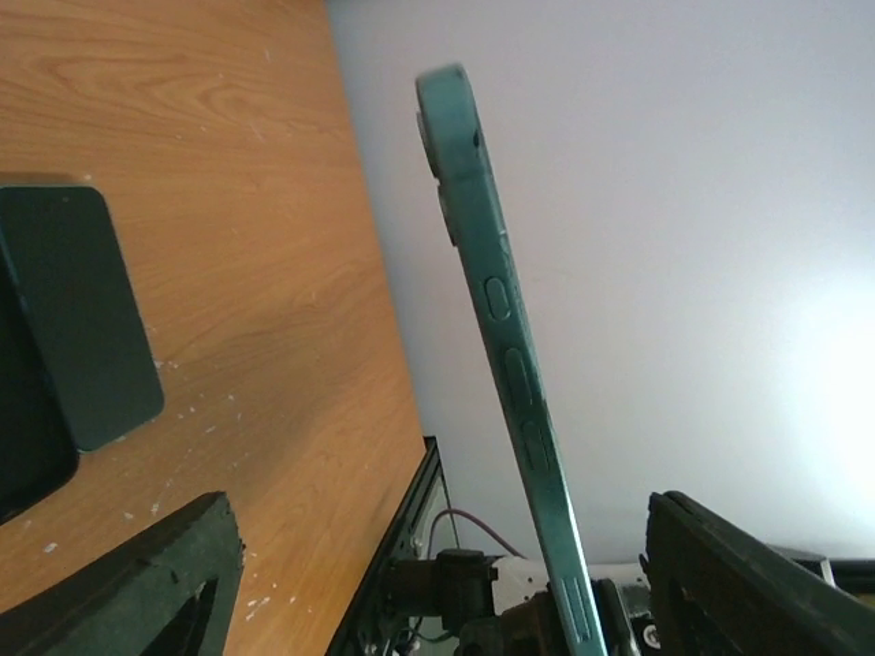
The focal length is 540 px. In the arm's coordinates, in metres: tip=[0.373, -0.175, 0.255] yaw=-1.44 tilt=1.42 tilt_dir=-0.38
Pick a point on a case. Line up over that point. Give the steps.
Case: pixel (501, 317)
Going straight down, the gripper lands: left of the picture
Offset right in the picture: about -0.025 m, after correcting for the viewing angle (in raw pixels, the point is right of the landing spot)
Offset up in the picture: about 0.024 m
Picture right, in the arm's axes = (cos(yaw), sin(yaw)) = (cos(-1.44), sin(-1.44)) = (0.130, -0.991)
Picture up, in the arm's axes = (-sin(yaw), cos(yaw)) = (0.991, 0.130)
Move = offset right * picture right + offset up * picture up = -0.025 * (0.130, -0.991) + 0.024 * (0.991, 0.130) = (0.021, 0.028) m
Goal = tip + move = (0.373, -0.175) + (0.021, 0.028) = (0.394, -0.147) m
Distance to move = sqrt(0.021^2 + 0.028^2) = 0.035 m
Lined up to begin with (within 0.02 m)? 0.035 >= 0.02, so no
